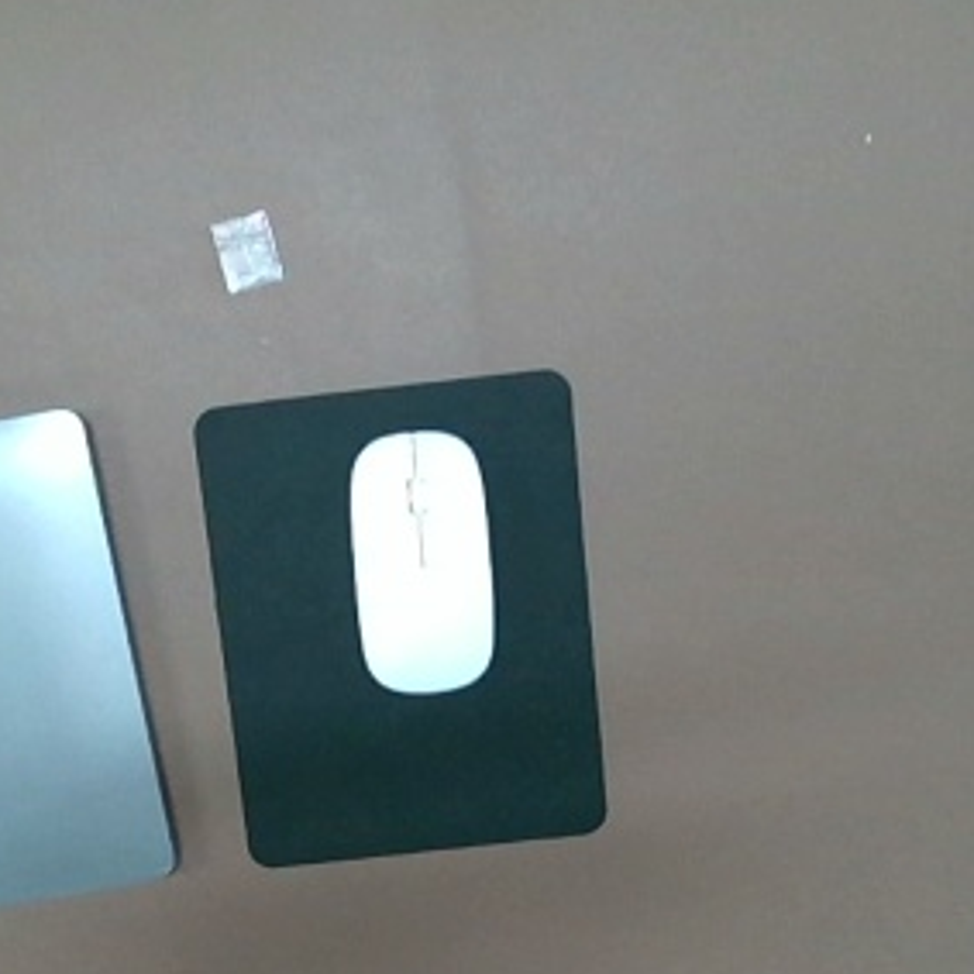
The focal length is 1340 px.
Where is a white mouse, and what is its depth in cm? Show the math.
Location: (411, 487)
Endpoints: (413, 430), (430, 691)
Span in the image = √((430 − 413)² + (691 − 430)²) = 262 px
Real span ≈ 11.4 cm
Distance = focal length × real span ÷ span in the image = 1340 × 11.4 ÷ 262 = 58.3 cm
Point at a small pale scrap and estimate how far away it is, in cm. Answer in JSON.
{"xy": [246, 239], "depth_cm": 56.2}
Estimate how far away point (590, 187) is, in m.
0.56
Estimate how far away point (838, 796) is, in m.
0.60
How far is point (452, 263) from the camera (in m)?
0.56
